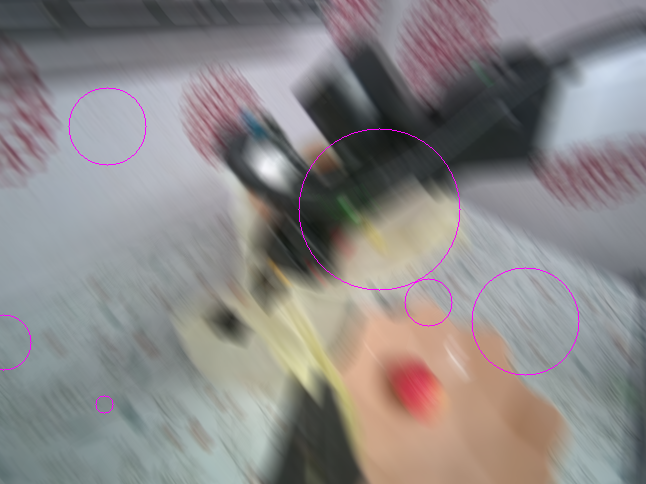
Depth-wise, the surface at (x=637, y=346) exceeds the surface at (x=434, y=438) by 12.1 centimeters.
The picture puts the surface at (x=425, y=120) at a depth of 18.2 centimeters.
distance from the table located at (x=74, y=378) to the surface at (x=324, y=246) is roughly 38.5 centimeters
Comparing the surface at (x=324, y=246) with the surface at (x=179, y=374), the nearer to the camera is the surface at (x=324, y=246).
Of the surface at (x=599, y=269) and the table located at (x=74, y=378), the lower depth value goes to the table located at (x=74, y=378).
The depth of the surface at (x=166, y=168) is 49.5 centimeters.
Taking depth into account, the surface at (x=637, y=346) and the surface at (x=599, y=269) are 20.3 centimeters apart.
